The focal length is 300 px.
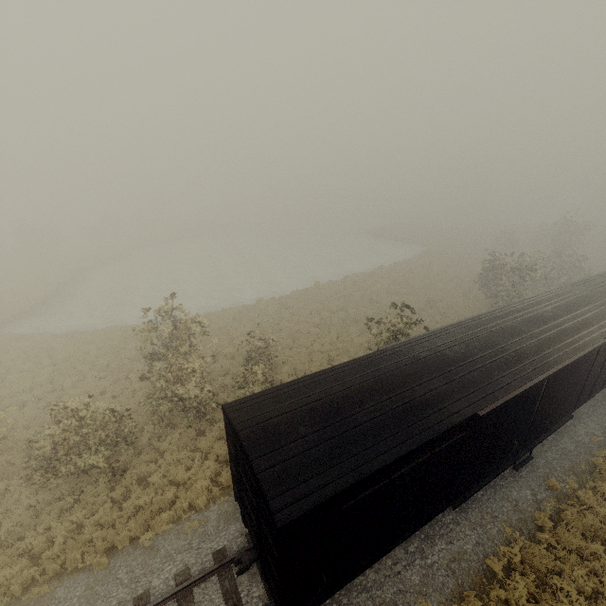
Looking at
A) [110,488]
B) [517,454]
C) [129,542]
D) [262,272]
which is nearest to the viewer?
[129,542]

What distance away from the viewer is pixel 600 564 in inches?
352

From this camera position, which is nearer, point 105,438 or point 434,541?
point 434,541

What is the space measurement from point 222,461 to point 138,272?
33184mm

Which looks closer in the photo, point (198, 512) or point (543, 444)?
point (198, 512)

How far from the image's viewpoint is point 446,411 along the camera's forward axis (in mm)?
7570

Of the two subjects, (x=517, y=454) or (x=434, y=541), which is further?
(x=517, y=454)

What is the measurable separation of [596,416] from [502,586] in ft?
33.2

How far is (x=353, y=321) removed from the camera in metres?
24.6

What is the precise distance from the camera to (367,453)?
6.45m

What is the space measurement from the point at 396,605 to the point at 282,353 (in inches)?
524

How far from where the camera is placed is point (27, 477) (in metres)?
10.7

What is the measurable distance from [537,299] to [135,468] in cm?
1899

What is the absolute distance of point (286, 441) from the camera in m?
6.54

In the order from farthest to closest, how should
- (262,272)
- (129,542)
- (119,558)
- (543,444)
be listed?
(262,272)
(543,444)
(129,542)
(119,558)

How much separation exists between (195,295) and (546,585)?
99.1 ft

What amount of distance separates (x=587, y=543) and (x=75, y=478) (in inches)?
710

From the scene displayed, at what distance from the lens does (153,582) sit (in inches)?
328

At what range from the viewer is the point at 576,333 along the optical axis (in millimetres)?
11125

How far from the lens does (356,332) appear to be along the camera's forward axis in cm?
2245
